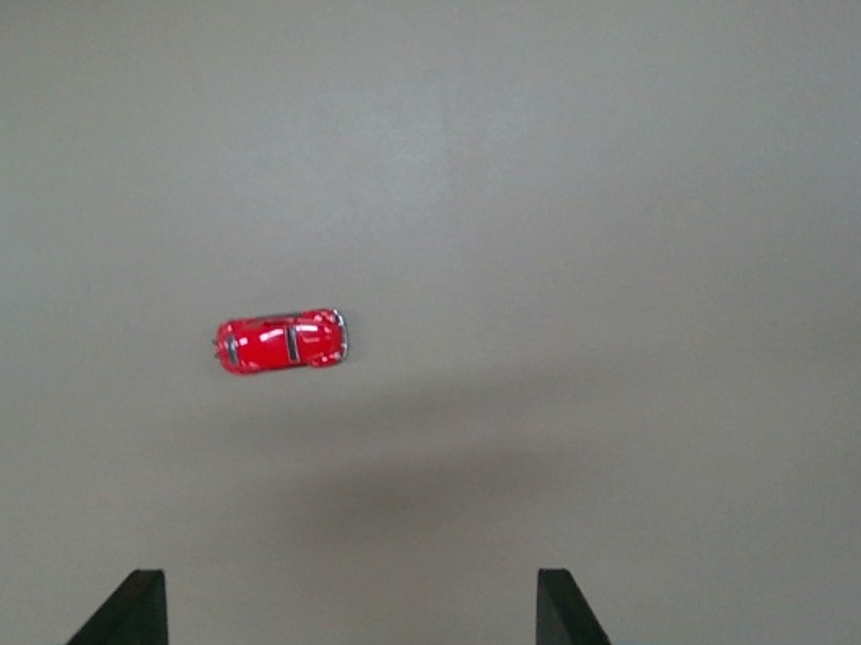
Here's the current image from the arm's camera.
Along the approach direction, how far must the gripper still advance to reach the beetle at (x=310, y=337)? 34.7 cm
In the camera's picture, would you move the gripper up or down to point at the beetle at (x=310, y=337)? up
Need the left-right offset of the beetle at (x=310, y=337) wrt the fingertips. left by 5.6 cm
